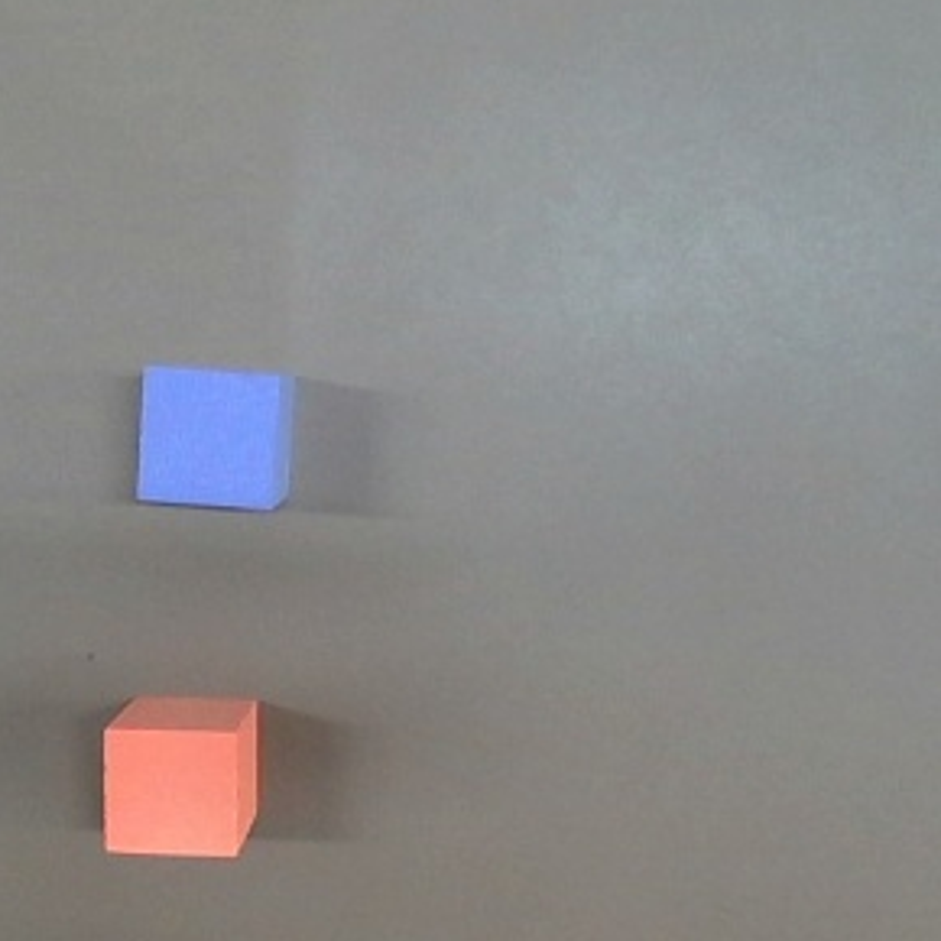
The real width of the blue block at column 215, row 426 is roughly 0.066 meters.
Between the orange block at column 180, row 757 and the blue block at column 215, row 426, the distance is 0.154 meters.
In this image, the depth of the orange block at column 180, row 757 is roughly 0.579 meters.
